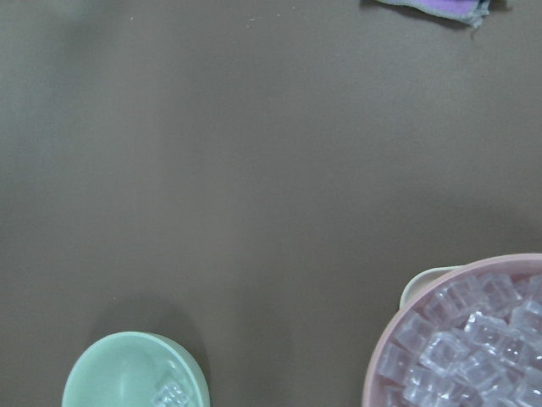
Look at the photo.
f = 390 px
<question>what depth is the spot at <440, 339> at
Answer in a sentence.</question>
<answer>The range from the camera to the spot at <440, 339> is 26.3 cm.</answer>
<question>For this image, is the camera closer to the spot at <304, 382> or not, when compared with the spot at <33, 346>? Answer yes or no.</question>
<answer>yes</answer>
<question>Which is further into the scene, the spot at <54, 248> or the spot at <407, 84>? Answer in a sentence.</question>
<answer>Between the spot at <54, 248> and the spot at <407, 84>, the more distant from the lens is the spot at <54, 248>.</answer>
<question>How far away does the spot at <165, 260> sit from the point where this was shot? Answer in a sentence.</question>
<answer>The camera sees the spot at <165, 260> at a depth of 39.3 cm.</answer>
